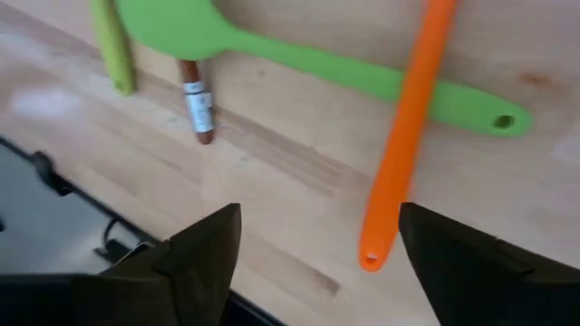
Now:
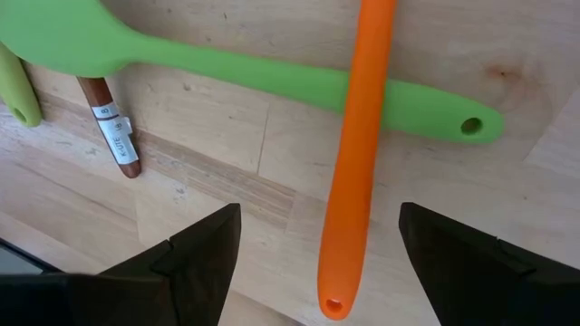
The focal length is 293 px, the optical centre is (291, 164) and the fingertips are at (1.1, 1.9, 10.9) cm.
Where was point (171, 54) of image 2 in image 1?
[261, 47]
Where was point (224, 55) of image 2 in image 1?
[304, 50]
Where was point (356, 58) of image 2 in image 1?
[413, 61]
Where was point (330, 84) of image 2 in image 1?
[388, 81]
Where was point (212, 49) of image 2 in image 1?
[294, 44]
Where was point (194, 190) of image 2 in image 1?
[255, 159]
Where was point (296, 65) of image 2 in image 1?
[362, 62]
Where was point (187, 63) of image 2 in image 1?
[271, 54]
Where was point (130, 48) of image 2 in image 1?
[227, 39]
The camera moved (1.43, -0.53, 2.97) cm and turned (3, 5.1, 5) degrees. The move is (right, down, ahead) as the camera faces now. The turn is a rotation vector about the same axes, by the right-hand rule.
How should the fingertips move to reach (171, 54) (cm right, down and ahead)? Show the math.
Match in image 1: (261, 47)
Lens distortion: small
Corrected for the turn = (261, 47) rotated by (-3, -5.1, -5) degrees = (226, 67)
Parallax in x = 226 - 171 = 55 px
Pixels from centre = 226 - 291 = -65 px
Depth = (focal length * move right - pixels from centre * move ahead) / parallax = (293 * 1.43 - (-65) * 2.97) / 55 = (418.99 - (-193.05)) / 55 = 612.04 / 55 = 11.1 cm
Right of the camera = (x - centre x) * depth / focal length = (171 - 291) * 11.1 / 293 = -4.5 cm
Down from the camera = (y - centre y) * depth / focal length = (54 - 164) * 11.1 / 293 = -4.2 cm
From the fingertips = (right, down, depth) - fingertips = (-4.5, -4.2, 11.1) - (1.1, 1.9, 10.9) = (-5.6, -6.1, 0.2) cm
Would closing now pinch that exact spot? no
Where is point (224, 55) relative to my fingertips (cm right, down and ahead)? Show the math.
Match in image 1: (304, 50)
Lens distortion: small
Corrected for the turn = (304, 50) rotated by (-3, -5.1, -5) degrees = (269, 68)
Parallax in x = 269 - 224 = 45 px
Pixels from centre = 269 - 291 = -22 px
Depth = (focal length * move right - pixels from centre * move ahead) / parallax = (293 * 1.43 - (-22) * 2.97) / 45 = (418.99 - (-65.34)) / 45 = 484.33 / 45 = 10.8 cm
Right of the camera = (x - centre x) * depth / focal length = (224 - 291) * 10.8 / 293 = -2.5 cm
Down from the camera = (y - centre y) * depth / focal length = (55 - 164) * 10.8 / 293 = -4.0 cm
From the fingertips = (right, down, depth) - fingertips = (-2.5, -4.0, 10.8) - (1.1, 1.9, 10.9) = (-3.6, -5.9, -0.1) cm
Would closing now pinch that exact spot? no
